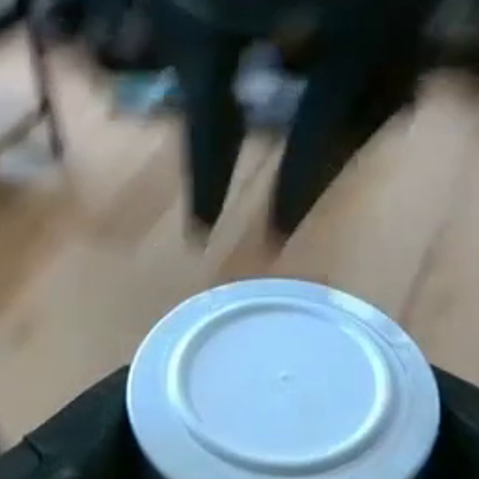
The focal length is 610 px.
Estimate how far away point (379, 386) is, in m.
0.086
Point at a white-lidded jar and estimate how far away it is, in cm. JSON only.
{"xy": [286, 405], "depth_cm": 8.5}
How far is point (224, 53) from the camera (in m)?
0.202
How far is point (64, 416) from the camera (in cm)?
8.2
